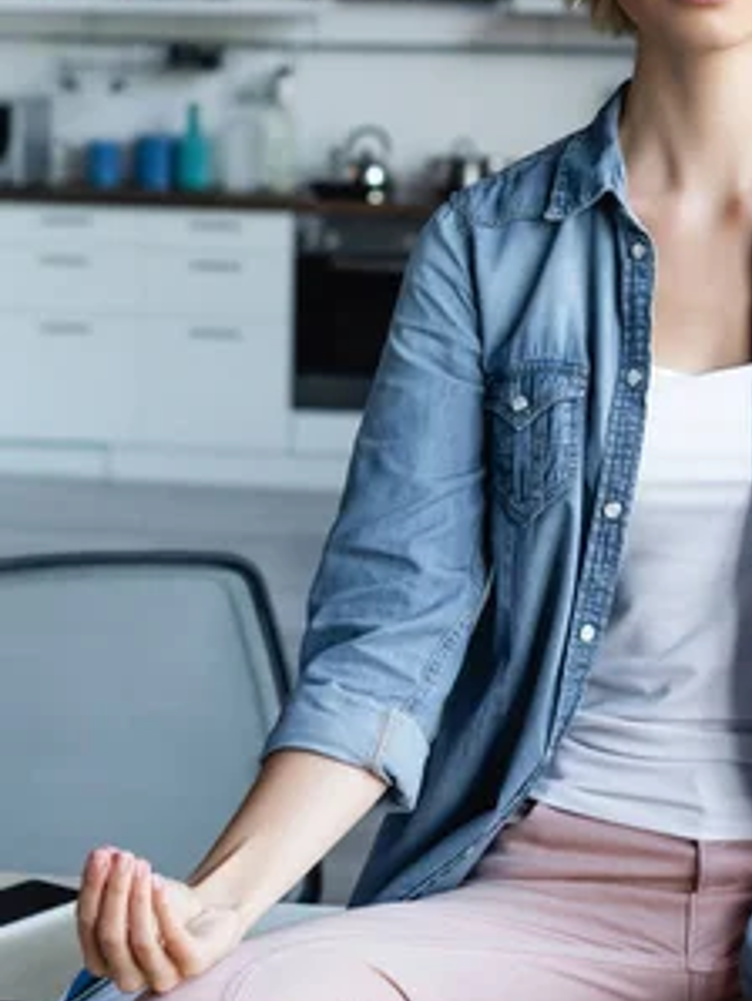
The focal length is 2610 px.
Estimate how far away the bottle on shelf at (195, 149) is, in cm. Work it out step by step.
Edges: (195, 103), (195, 194)
True size ~ 29.0 cm
Apparent size = 194 - 103 = 91 px
Distance = focal length * true size / apparent size = 2610 * 29.0 / 91 = 831.8 cm
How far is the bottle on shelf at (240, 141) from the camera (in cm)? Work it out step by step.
Edges: (242, 99), (239, 194)
True size ~ 31.8 cm
Apparent size = sqrt((242 - 239)**2 + (194 - 99)**2) = 95 px
Distance = focal length * true size / apparent size = 2610 * 31.8 / 95 = 873.7 cm
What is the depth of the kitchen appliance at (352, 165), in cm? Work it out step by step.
Edges: (309, 186), (395, 186)
True size ~ 27.6 cm
Apparent size = 395 - 309 = 86 px
Distance = focal length * true size / apparent size = 2610 * 27.6 / 86 = 837.6 cm
